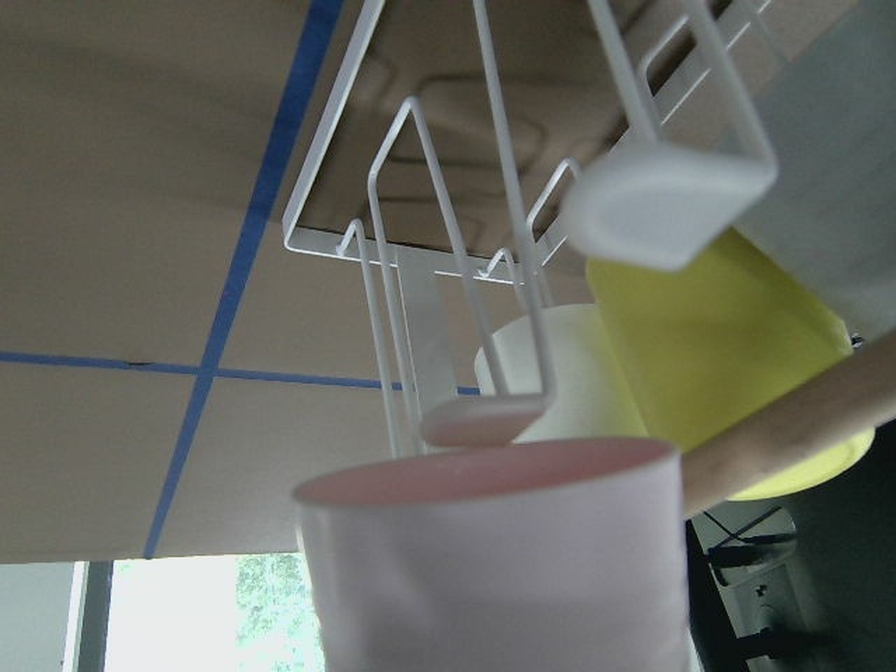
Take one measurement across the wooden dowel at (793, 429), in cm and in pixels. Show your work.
Actual size ≈ 1.2 cm
Endpoints: (779, 400), (807, 456)
Apparent size = sqrt((807 - 779)^2 + (456 - 400)^2) = 63 px
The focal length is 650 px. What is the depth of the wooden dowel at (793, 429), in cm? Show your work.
Distance = focal length * actual size / apparent size = 650 * 1.2 / 63 = 12.4 cm
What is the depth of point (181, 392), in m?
0.405
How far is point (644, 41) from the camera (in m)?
0.243
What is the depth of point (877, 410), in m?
0.115
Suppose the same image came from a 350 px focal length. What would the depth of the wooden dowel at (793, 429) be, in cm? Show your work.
Distance = focal length * actual size / apparent size = 350 * 1.2 / 63 = 6.7 cm
